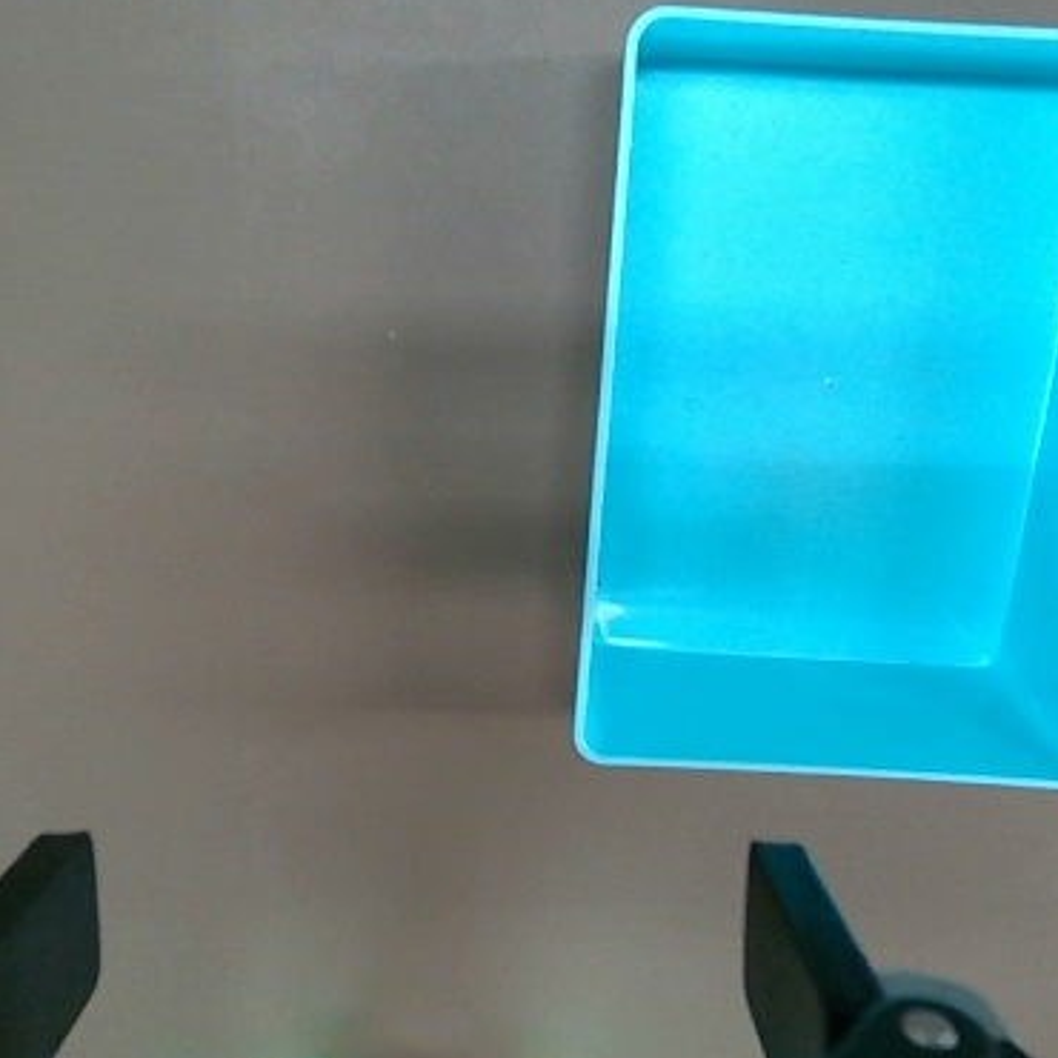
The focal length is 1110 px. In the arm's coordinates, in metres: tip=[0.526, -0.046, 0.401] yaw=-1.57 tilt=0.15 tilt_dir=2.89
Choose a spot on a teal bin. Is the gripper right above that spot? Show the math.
Teal bin: at (919, 255)
Spot straight below the gripper: (503, 380)
Offset right in the image ≈ 0.199 m
Offset up in the image ≈ 0.060 m
Image right, in the arm's axes = (cos(yaw), sin(yaw)) = (cos(-1.57), sin(-1.57)) = (0.001, -1.000)
Image up, in the arm's axes = (-sin(yaw), cos(yaw)) = (1.000, 0.001)
Move = offset right · image right + offset up · image up = 0.199 · (0.001, -1.000) + 0.060 · (1.000, 0.001) = (0.060, -0.199) m
Goal = tip + move = (0.526, -0.046) + (0.060, -0.199) = (0.586, -0.245) m
Distance to move = √(0.060² + (-0.199)²) = 0.208 m
Lined up (within 0.02 m)? 0.208 ≥ 0.02, so no
